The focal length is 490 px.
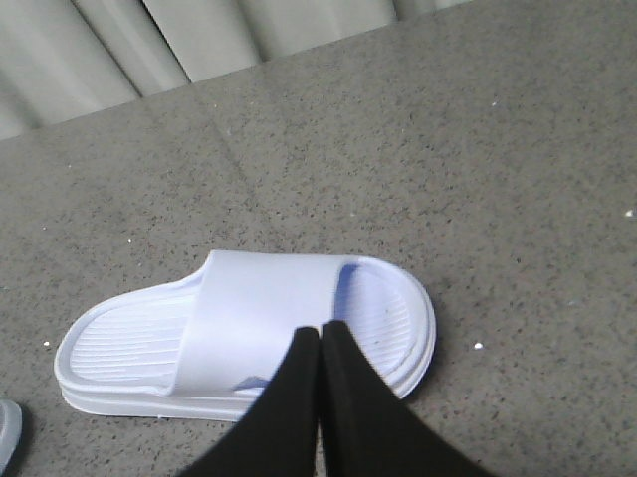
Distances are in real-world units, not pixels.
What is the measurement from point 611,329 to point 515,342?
4.5cm

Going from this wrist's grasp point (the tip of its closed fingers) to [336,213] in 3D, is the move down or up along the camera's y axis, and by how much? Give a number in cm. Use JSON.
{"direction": "up", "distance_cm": 4.3}

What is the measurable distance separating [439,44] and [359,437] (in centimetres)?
48.2

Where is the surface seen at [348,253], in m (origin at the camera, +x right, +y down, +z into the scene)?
(0.018, 0.018, 0.332)

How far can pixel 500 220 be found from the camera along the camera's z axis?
31.0cm

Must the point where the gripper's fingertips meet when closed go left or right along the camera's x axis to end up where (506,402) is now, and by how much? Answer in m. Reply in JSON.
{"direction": "right", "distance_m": 0.087}

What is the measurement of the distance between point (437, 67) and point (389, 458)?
1.463ft

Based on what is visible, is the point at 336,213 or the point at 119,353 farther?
the point at 336,213

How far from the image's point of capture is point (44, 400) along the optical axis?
33.2 cm

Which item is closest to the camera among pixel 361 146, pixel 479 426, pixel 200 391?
pixel 479 426

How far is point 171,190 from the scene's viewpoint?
1.518ft

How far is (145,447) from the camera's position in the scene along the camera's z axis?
0.922ft

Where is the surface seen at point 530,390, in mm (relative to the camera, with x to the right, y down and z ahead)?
(99, 77, 233)

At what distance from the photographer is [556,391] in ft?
0.753

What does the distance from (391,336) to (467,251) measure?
0.082 meters

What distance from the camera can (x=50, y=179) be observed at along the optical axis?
56.2 cm

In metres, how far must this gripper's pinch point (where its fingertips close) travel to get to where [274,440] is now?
0.048

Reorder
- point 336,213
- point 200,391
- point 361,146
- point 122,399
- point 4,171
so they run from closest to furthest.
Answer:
point 200,391
point 122,399
point 336,213
point 361,146
point 4,171

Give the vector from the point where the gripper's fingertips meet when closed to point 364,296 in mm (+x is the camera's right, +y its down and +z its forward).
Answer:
(24, 8, 166)

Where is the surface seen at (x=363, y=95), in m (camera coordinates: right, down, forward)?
(0.040, -0.127, 0.467)

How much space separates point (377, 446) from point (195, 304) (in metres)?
0.207

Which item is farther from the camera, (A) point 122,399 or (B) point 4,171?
(B) point 4,171

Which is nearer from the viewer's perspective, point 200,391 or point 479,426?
point 479,426

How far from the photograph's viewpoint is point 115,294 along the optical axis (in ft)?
1.256

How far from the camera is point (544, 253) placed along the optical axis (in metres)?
0.282

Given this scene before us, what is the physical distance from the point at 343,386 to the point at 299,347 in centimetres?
1.8

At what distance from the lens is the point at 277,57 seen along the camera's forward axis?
610 millimetres
